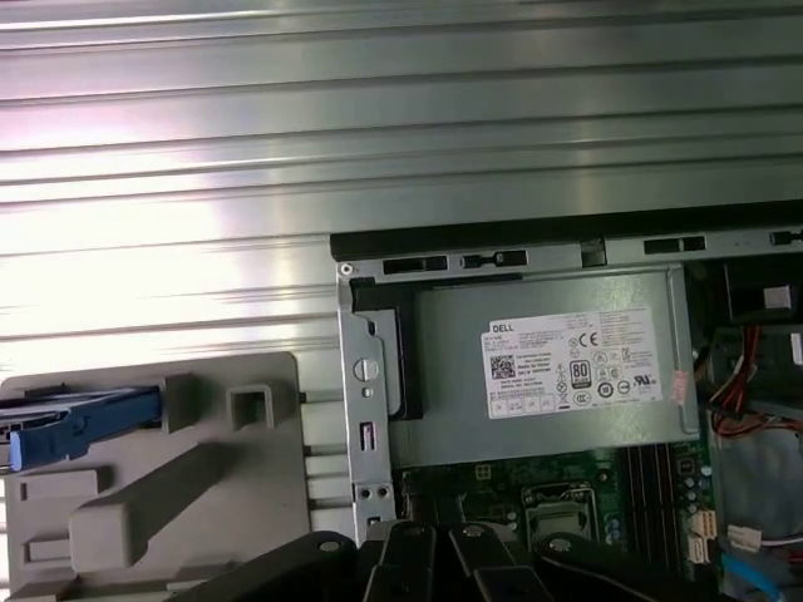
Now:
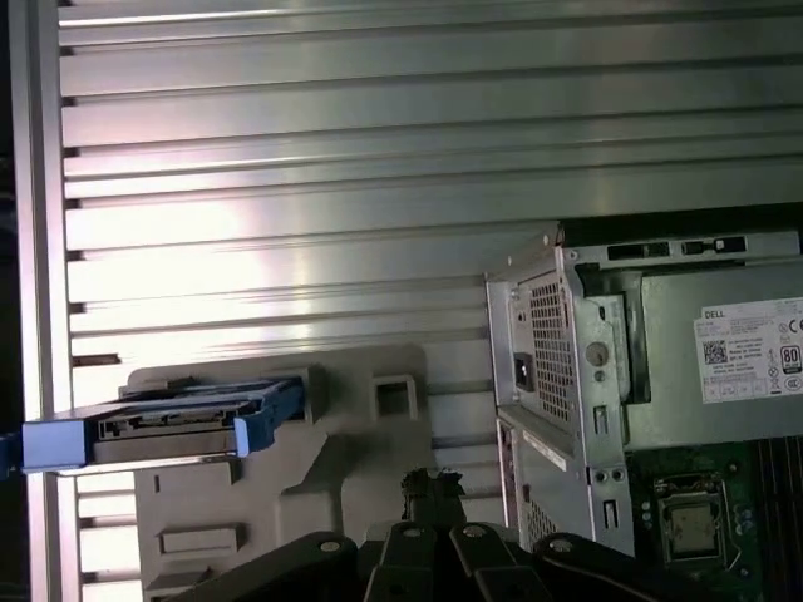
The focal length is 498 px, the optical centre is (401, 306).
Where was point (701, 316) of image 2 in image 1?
[490, 330]
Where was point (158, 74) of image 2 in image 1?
[35, 81]
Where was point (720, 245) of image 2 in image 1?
[500, 258]
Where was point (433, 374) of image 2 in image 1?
[307, 382]
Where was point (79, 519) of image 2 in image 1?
out of view
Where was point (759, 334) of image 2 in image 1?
[548, 348]
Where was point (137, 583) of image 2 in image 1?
[7, 592]
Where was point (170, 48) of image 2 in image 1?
[46, 55]
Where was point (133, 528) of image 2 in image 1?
[5, 536]
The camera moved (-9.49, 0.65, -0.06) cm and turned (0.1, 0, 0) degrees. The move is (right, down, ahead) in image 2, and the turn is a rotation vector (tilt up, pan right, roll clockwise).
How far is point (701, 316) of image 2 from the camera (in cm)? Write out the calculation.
Match in image 1: (490, 330)
Lens distortion: small
Corrected for the turn = (490, 330) rotated by (-0.1, 0, 0) degrees = (490, 331)
Shift in x = 490 − 701 = -211 px
Pixels from centre = 490 − 401 = 89 px
Depth = (focal length × move right − pixels from centre × move ahead) ÷ shift = (498 × (-9.49) − 89 × (-0.06)) ÷ (-211) = (-4726.02 − (-5.34)) ÷ (-211) = -4720.68 ÷ (-211) = 22.4 cm
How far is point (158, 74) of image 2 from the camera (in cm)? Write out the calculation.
Match in image 1: (35, 81)
Lens distortion: small
Corrected for the turn = (35, 81) rotated by (-0.1, 0, 0) degrees = (35, 82)
Shift in x = 35 − 158 = -123 px
Pixels from centre = 35 − 401 = -366 px
Depth = (focal length × move right − pixels from centre × move ahead) ÷ shift = (498 × (-9.49) − (-366) × (-0.06)) ÷ (-123) = (-4726.02 − 21.96) ÷ (-123) = -4747.98 ÷ (-123) = 38.6 cm
